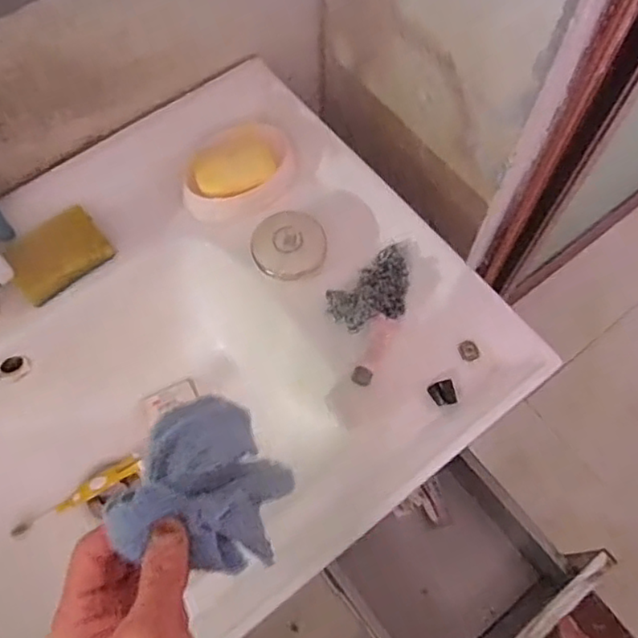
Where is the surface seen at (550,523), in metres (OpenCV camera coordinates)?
(0.440, 0.390, 1.212)

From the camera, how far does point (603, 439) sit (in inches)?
50.20

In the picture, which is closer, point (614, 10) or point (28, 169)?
point (614, 10)

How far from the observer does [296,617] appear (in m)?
1.190

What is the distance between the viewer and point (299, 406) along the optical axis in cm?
63.4

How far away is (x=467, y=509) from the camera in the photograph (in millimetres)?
746

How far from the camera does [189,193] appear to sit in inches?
25.21

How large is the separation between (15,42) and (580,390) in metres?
1.165

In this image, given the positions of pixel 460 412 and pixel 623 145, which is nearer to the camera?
pixel 460 412

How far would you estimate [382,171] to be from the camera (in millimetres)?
787

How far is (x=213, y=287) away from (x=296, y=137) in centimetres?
18.5

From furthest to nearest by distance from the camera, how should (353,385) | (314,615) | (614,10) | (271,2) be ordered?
(314,615)
(271,2)
(353,385)
(614,10)

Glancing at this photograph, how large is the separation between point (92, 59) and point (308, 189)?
236 millimetres

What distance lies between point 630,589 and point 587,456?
24.8 cm

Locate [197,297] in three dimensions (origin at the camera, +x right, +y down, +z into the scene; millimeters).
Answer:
(-129, -23, 674)

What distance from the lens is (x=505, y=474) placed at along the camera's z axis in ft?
4.035

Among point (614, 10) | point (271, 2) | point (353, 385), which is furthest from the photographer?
point (271, 2)

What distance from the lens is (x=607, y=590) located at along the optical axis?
1175 millimetres

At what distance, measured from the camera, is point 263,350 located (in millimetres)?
653

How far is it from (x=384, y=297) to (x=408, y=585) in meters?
0.341

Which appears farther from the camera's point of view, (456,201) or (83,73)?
(456,201)

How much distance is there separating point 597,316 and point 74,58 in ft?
4.106

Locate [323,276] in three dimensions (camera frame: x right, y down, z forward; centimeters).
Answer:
(0.4, -4.2, 62.6)
